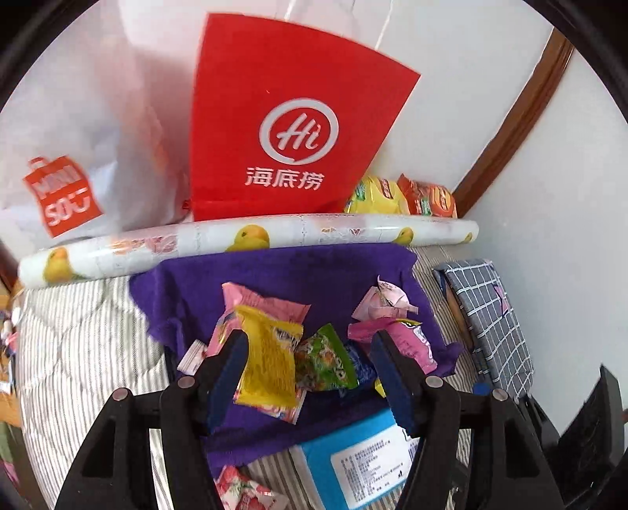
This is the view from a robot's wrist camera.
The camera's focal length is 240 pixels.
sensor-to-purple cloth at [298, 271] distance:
30.4 cm.
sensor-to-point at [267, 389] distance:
15.8 cm.
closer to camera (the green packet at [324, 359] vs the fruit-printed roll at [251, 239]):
The green packet.
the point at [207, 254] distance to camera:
24.8 cm.
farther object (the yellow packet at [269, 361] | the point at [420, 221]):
The point at [420, 221].
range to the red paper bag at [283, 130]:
21.5 cm.
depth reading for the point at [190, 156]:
20.8 cm.
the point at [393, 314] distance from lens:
28.6 cm.
